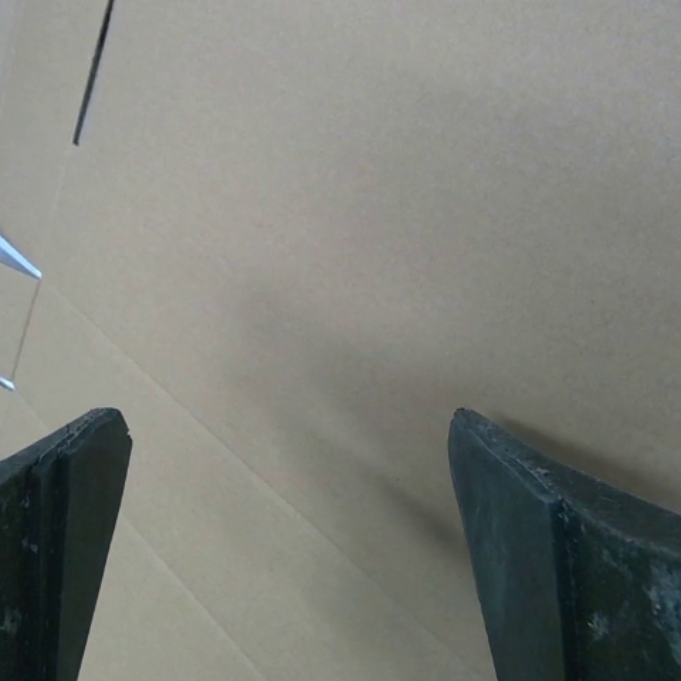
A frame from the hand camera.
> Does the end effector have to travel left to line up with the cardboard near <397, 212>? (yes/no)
no
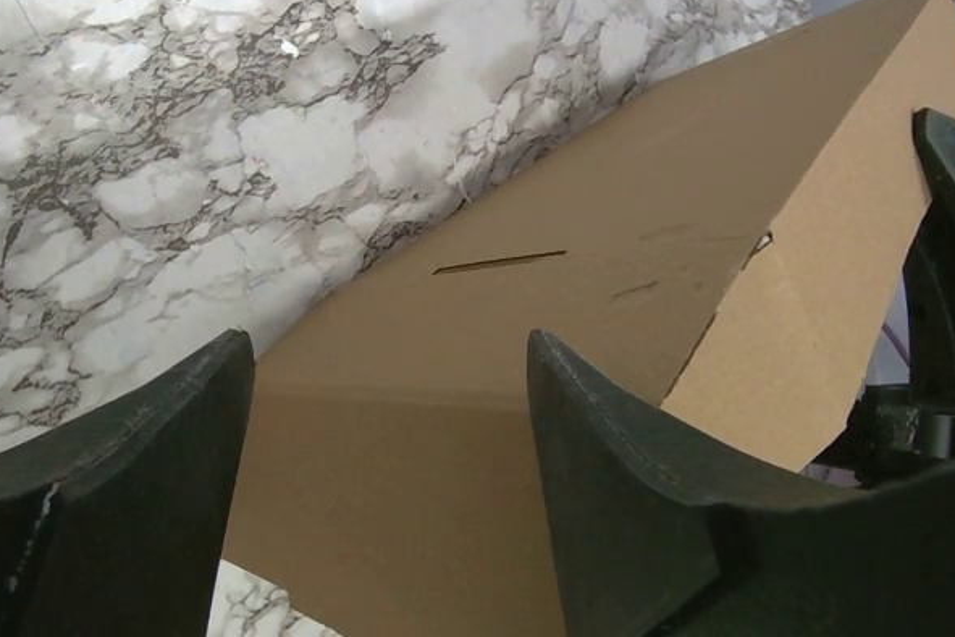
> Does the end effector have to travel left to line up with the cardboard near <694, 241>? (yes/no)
no
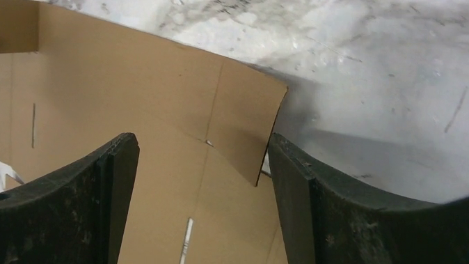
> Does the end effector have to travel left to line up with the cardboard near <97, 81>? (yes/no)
yes
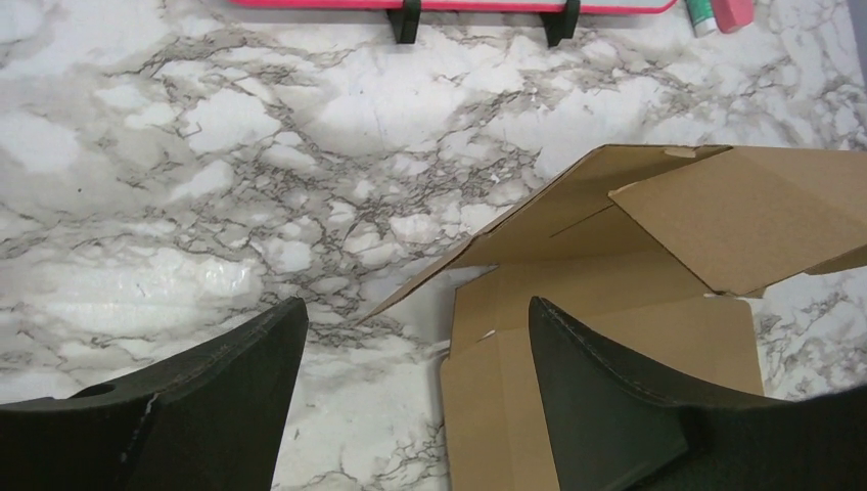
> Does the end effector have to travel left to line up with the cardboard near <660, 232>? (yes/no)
no
